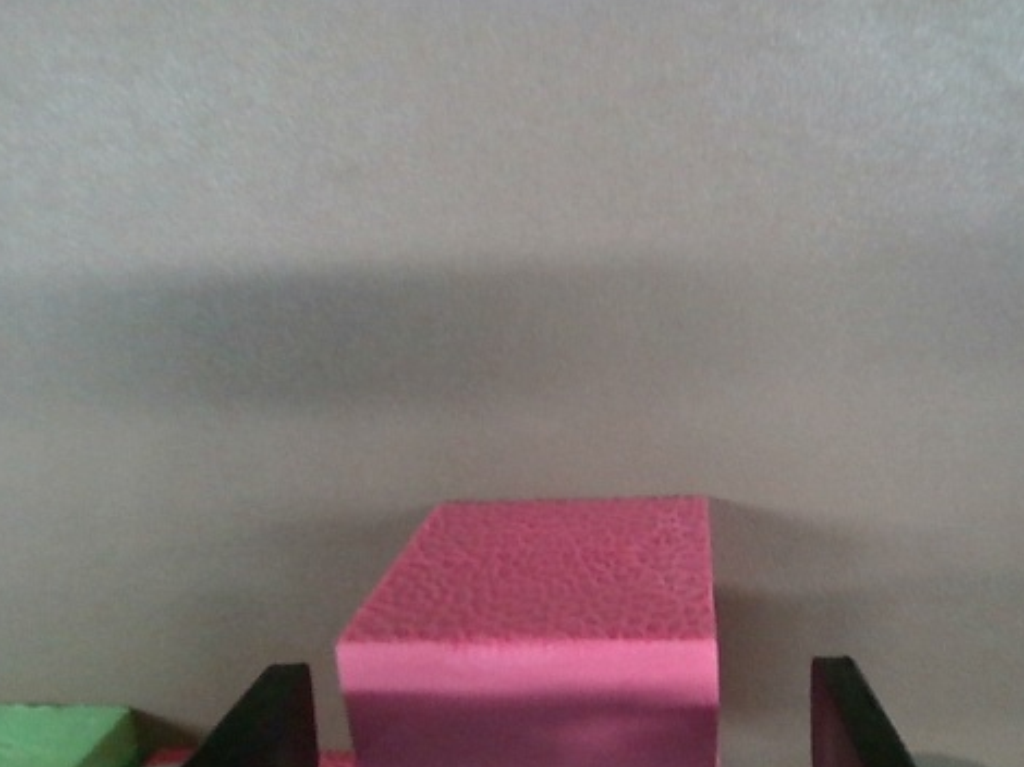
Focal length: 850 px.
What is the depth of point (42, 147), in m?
0.18
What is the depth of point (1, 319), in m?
0.18
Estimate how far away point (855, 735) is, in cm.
12.1
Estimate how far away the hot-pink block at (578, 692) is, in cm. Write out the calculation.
True span ≈ 5.7 cm
Edges: (348, 699), (718, 688)
Span in the image = √((718 − 348)² + (699 − 688)²) = 370 px
Distance = focal length × true span / span in the image = 850 × 5.7 / 370 = 13.1 cm
